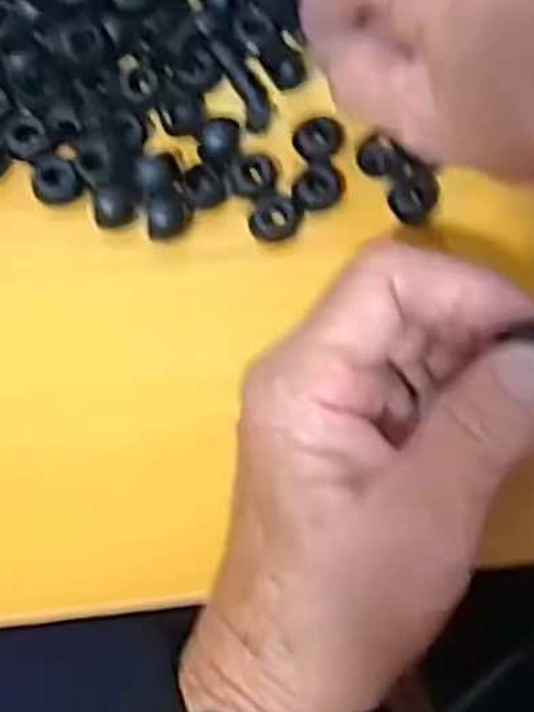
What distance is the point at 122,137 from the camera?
0.32m

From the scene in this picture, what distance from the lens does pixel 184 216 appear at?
324 mm

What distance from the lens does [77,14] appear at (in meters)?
0.32

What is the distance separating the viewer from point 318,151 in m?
0.33

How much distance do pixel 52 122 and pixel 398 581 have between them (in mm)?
194

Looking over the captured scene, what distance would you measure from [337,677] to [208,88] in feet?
0.67

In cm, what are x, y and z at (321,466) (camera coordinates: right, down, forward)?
(1.4, 2.7, 24.5)

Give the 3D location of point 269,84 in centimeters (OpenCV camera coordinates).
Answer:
(0.1, -10.0, 34.1)

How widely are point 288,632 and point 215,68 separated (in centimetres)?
19.7

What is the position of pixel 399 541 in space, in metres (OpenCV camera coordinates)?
(0.032, 0.044, 0.237)

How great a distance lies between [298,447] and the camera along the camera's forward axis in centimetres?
24.6

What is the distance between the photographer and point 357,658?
0.24 meters

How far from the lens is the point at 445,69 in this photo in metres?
0.24

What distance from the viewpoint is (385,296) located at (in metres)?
0.25

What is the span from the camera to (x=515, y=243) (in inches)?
13.23

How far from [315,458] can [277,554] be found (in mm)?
25
